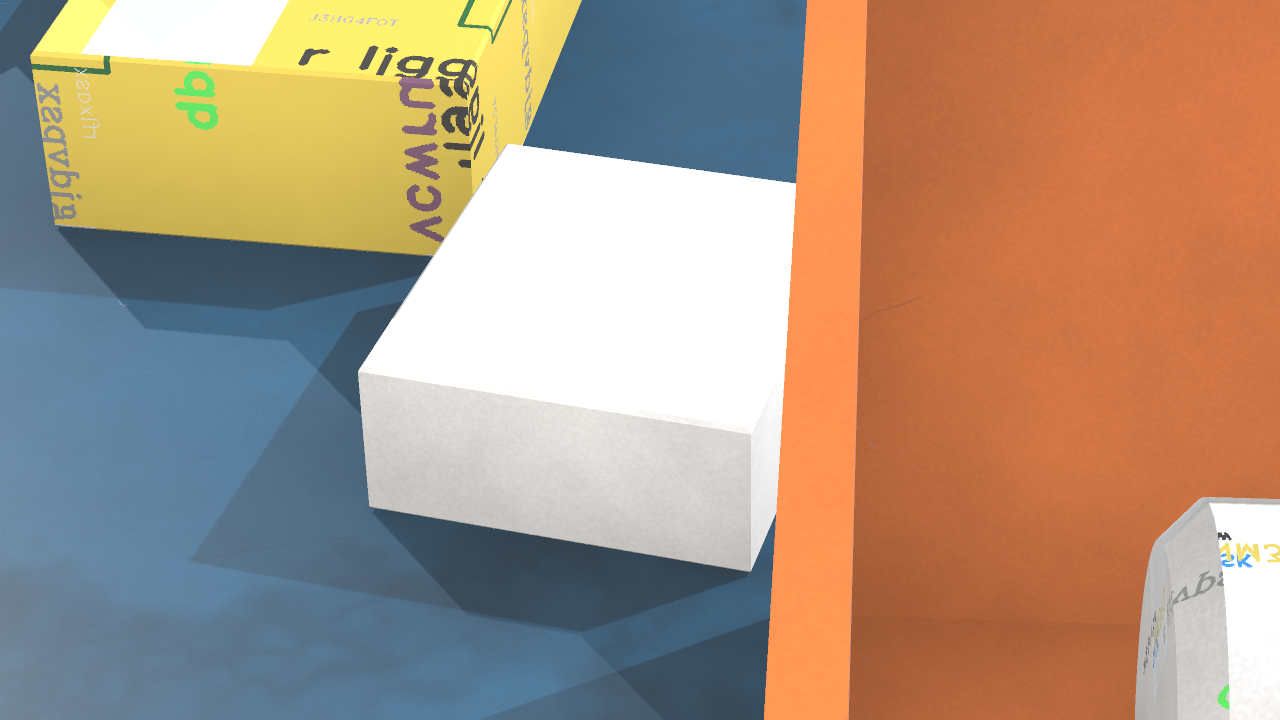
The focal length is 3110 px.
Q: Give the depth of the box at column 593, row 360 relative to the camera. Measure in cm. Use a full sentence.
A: The estimated depth of the box at column 593, row 360 from the camera is 53.9 centimeters.
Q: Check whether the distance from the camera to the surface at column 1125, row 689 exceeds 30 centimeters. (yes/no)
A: yes
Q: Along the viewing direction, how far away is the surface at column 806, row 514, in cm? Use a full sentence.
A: The surface at column 806, row 514 sits 27.4 centimeters from the camera.
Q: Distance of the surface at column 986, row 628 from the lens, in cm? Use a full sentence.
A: The surface at column 986, row 628 has a depth from the camera of 52.1 centimeters.
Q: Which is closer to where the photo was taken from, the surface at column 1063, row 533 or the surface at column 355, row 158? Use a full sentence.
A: The surface at column 1063, row 533 and the surface at column 355, row 158 differ in depth, and the closer of them is the surface at column 1063, row 533.
